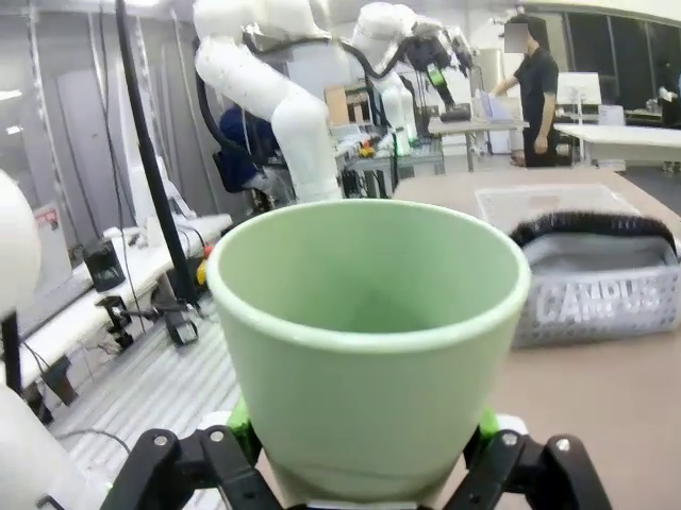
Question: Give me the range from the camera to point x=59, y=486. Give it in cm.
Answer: 20.8 cm

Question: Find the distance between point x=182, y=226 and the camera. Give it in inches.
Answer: 41.7 in

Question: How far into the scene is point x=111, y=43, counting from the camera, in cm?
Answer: 267.2 cm

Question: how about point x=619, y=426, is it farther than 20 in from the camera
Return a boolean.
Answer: false

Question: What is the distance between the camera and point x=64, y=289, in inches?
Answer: 31.6 in

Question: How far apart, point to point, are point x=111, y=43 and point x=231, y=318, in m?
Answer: 3.900 m

